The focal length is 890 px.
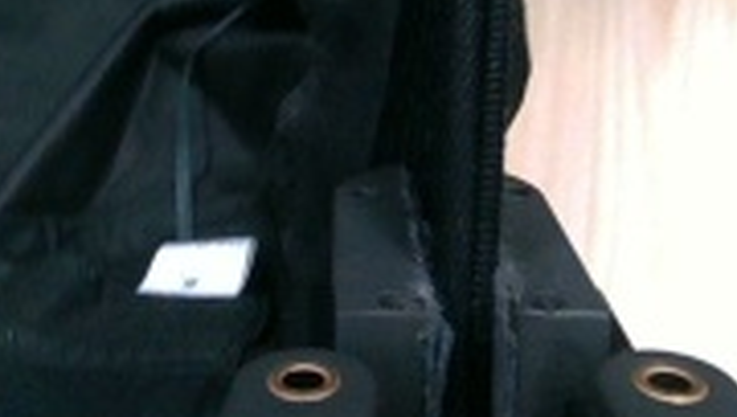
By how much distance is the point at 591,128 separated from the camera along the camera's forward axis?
0.714 feet

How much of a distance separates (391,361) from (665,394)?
0.078 feet

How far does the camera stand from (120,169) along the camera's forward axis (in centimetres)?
22.9

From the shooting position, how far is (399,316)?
0.267ft

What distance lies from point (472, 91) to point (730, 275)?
135 millimetres

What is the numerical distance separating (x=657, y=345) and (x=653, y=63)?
0.07 metres

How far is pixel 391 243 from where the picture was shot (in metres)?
0.10

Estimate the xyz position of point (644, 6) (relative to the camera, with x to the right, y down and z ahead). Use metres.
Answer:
(0.072, -0.053, 0.231)

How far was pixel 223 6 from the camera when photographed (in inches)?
9.12

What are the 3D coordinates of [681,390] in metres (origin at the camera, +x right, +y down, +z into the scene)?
(0.026, 0.015, 0.075)

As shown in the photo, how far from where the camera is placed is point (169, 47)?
232 millimetres

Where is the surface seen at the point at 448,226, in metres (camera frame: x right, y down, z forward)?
(0.008, 0.002, 0.089)

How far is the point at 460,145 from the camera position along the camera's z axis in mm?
88

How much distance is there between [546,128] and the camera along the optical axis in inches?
8.62

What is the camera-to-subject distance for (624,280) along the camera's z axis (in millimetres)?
201
